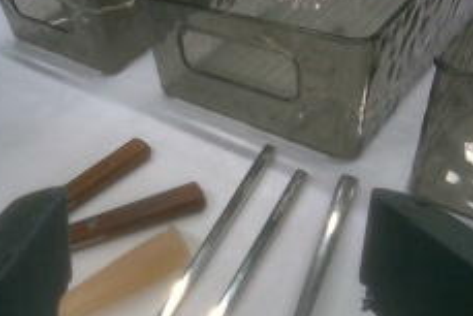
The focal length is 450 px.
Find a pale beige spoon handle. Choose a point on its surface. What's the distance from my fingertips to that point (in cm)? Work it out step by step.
Where the fingertips would meet: pixel (210, 210), depth ≈ 11.2 cm
Pale beige spoon handle: pixel (158, 257), depth ≈ 21.8 cm
Ahead = object depth - fingertip depth = 21.8 - 11.2 = 10.6 cm
Right of the fingertips ≈ -1.7 cm
Down from the fingertips ≈ 2.9 cm
Distance = √(ahead² + right² + down²) = √(10.6² + (-1.7)² + 2.9²) = 11.1 cm
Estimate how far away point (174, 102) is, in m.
0.325
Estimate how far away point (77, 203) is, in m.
0.266
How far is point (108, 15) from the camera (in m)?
0.336
